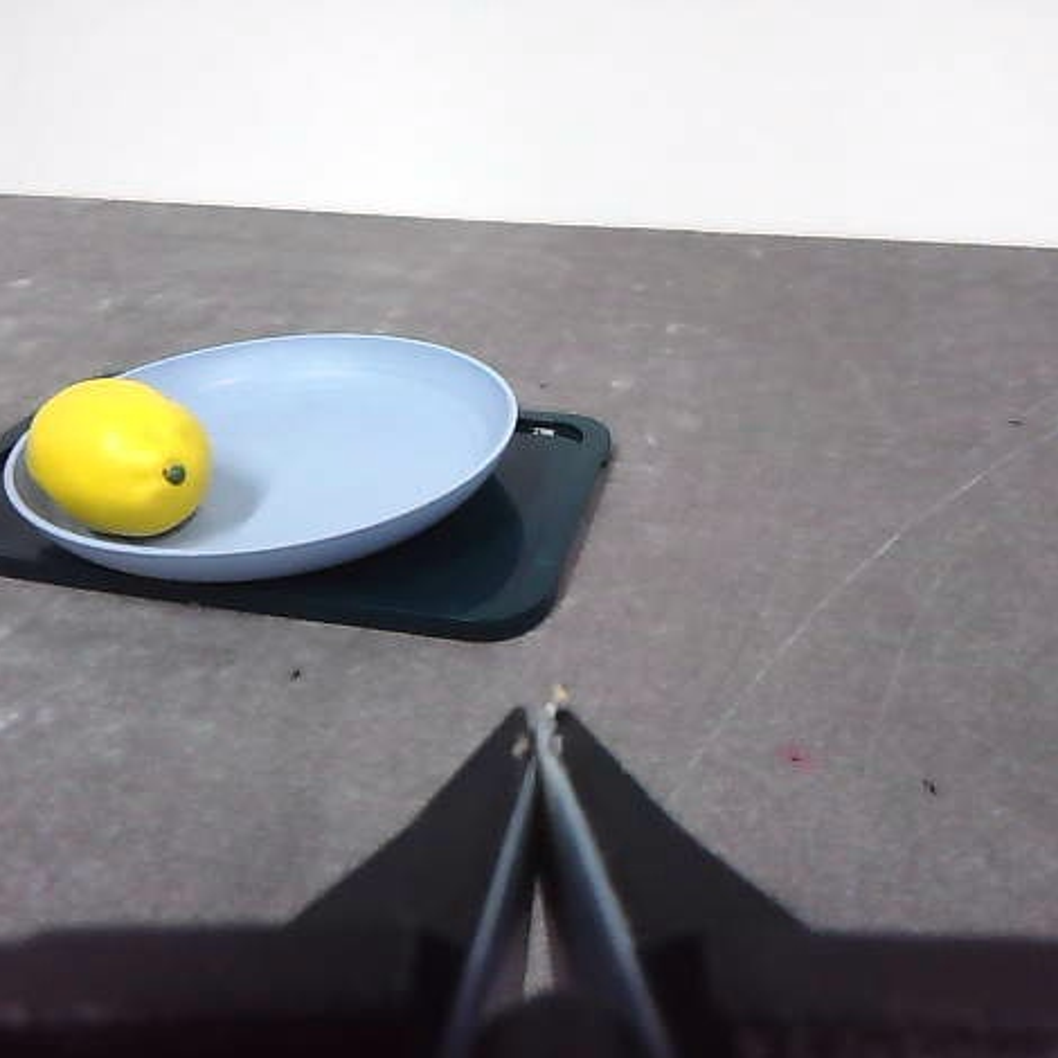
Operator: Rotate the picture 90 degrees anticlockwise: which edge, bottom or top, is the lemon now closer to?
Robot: bottom
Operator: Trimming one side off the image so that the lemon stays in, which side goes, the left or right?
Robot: right
